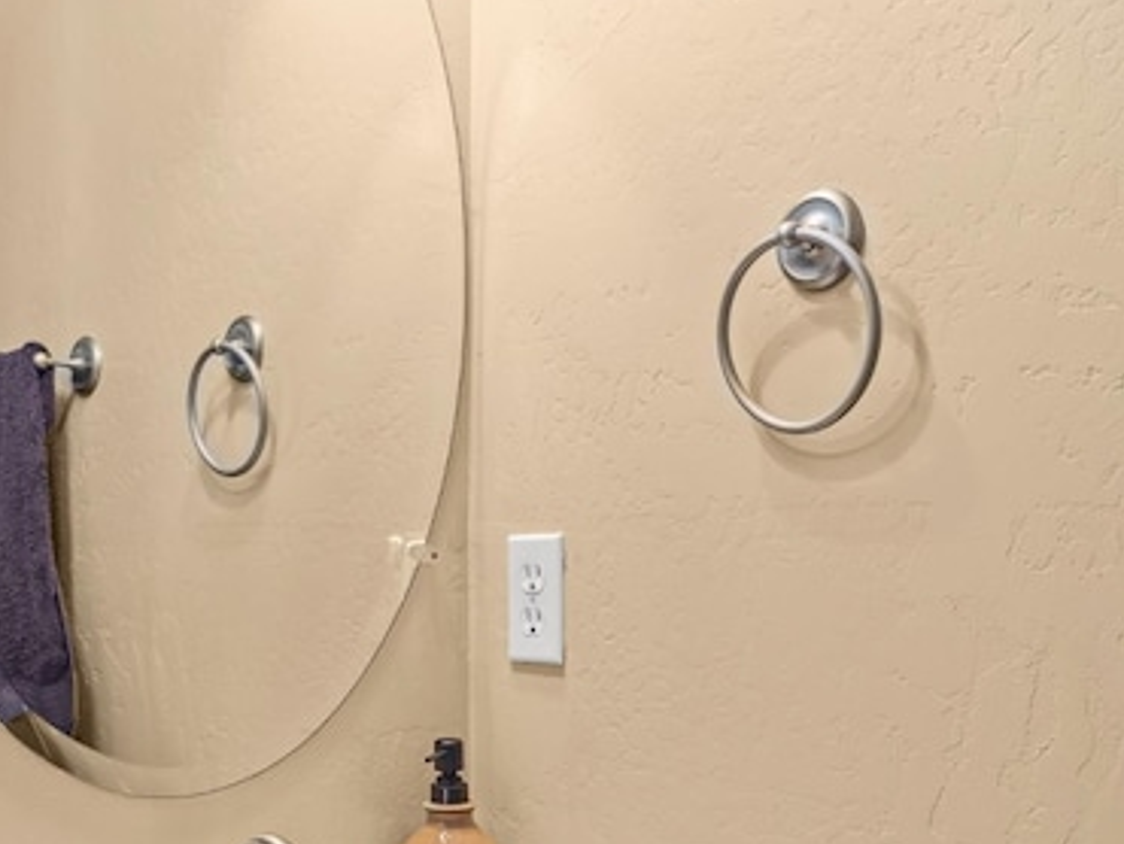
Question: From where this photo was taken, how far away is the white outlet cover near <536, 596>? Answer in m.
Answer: 2.37 metres

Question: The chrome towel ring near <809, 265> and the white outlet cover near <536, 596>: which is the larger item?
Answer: the chrome towel ring

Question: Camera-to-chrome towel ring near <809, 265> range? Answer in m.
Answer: 2.12 metres

